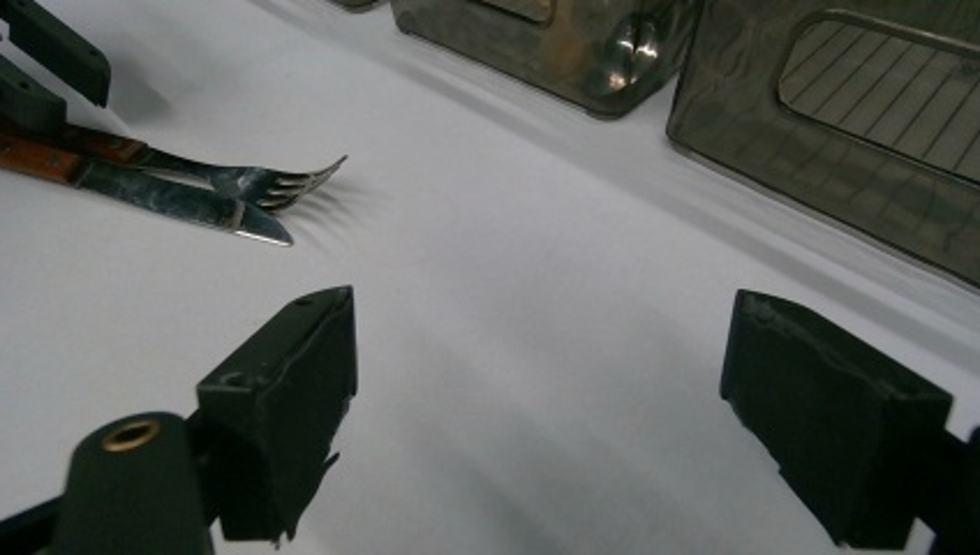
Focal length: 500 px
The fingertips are 4 centimeters off the table.
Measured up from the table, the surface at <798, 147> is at 2 centimeters.
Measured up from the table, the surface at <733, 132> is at 2 centimeters.
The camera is 13 centimeters above the table.
